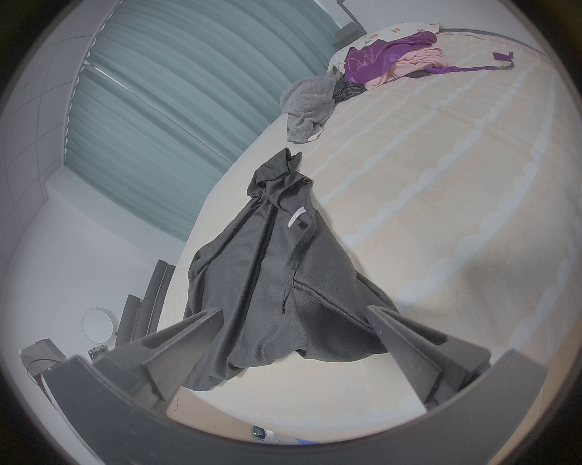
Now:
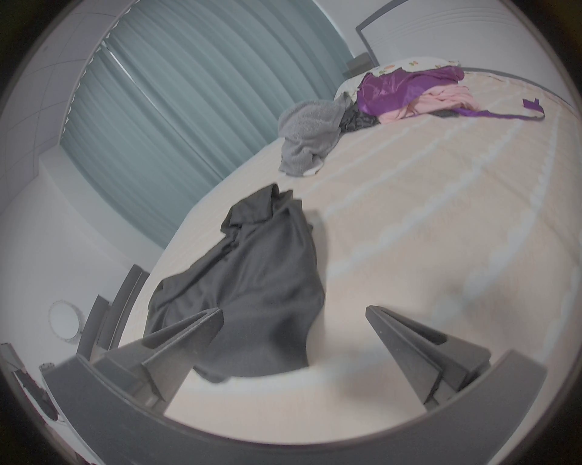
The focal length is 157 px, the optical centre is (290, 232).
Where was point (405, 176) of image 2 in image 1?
[382, 125]
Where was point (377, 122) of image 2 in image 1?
[364, 89]
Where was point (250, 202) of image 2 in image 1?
[270, 165]
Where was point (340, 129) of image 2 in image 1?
[334, 99]
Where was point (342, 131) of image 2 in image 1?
[336, 101]
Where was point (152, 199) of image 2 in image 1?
[167, 195]
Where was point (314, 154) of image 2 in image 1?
[314, 123]
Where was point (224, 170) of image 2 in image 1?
[232, 156]
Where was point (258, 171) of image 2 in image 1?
[267, 148]
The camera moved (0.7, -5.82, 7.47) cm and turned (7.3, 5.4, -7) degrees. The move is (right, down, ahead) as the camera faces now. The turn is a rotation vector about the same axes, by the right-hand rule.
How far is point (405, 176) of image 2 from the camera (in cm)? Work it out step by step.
In image 1: (382, 125)
Lens distortion: too large to triangulate
Depth ≈ 15.3 cm
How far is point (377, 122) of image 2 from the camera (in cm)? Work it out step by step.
In image 1: (364, 89)
Lens distortion: too large to triangulate
Depth ≈ 28.4 cm
